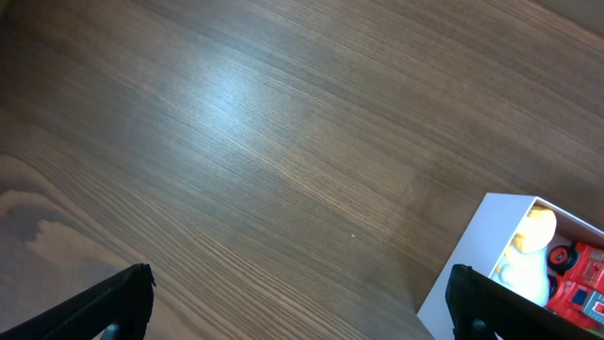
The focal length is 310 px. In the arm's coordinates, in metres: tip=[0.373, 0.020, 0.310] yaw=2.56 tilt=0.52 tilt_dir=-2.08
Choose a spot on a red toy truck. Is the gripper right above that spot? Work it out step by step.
Red toy truck: at (576, 261)
Going straight down, the gripper lands at: (311, 209)
Error right in the image ≈ 0.322 m
Error up in the image ≈ -0.058 m
Image right, in the arm's axes = (cos(yaw), sin(yaw)) = (cos(2.56), sin(2.56)) = (-0.836, 0.549)
Image up, in the arm's axes = (-sin(yaw), cos(yaw)) = (-0.549, -0.836)
Move = error right × image right + error up × image up = 0.322 × (-0.836, 0.549) + (-0.058) × (-0.549, -0.836) = (-0.237, 0.225) m
Target = tip + move = (0.373, 0.020) + (-0.237, 0.225) = (0.136, 0.245) m
Length of the move = √((-0.237)² + 0.225²) = 0.327 m
Lined up (within 0.02 m)? 0.327 ≥ 0.02, so no
